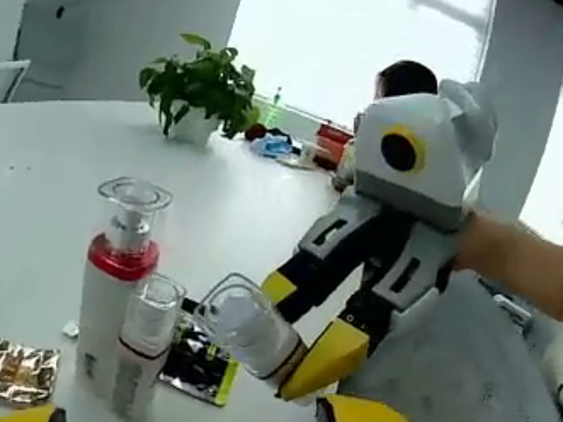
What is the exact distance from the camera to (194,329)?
13.26 inches

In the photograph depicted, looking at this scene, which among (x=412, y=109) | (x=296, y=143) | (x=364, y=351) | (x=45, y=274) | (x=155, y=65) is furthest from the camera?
(x=296, y=143)

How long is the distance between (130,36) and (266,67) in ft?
3.784

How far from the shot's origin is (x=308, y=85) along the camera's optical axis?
8.066ft

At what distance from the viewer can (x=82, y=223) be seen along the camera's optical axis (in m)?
0.440

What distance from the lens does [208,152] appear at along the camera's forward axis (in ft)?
3.499

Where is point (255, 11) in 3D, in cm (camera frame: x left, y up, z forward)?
(10.1, 147.7, 237.9)

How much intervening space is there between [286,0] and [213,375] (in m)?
2.634

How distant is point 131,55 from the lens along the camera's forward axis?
254.7 cm

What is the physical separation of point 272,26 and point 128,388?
2632 mm

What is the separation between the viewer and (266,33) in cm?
241.1

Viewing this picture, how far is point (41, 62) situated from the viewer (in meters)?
2.662

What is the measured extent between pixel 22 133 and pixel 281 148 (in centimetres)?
95.3

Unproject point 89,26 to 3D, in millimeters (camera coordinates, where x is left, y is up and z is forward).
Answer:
(1552, 1677, 2519)

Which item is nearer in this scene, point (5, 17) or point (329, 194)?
point (329, 194)

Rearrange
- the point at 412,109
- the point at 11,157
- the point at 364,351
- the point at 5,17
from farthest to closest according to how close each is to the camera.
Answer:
the point at 5,17 > the point at 11,157 > the point at 412,109 > the point at 364,351

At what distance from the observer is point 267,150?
1.354 metres

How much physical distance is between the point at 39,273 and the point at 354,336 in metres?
0.329

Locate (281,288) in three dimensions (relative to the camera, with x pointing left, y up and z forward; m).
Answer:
(-0.001, -0.042, 0.193)

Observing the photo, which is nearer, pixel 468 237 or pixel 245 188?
pixel 468 237

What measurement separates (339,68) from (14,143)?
2198 mm

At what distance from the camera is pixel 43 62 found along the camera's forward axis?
2.656m

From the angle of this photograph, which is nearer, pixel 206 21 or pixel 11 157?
pixel 11 157
